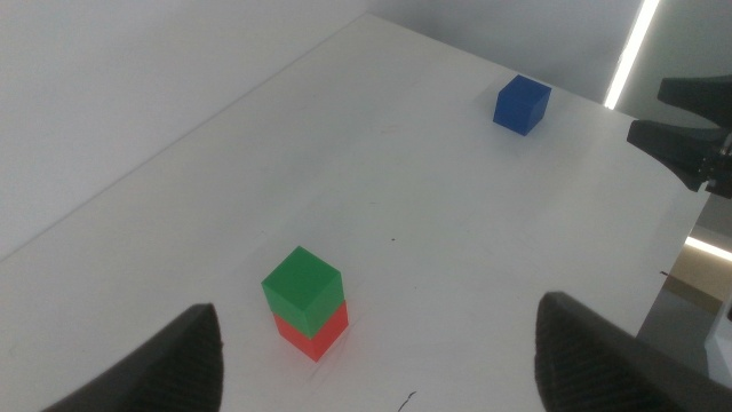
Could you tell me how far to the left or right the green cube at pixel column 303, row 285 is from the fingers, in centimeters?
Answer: left by 5.6 centimeters
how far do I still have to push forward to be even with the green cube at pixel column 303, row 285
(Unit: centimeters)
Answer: 28.2 centimeters
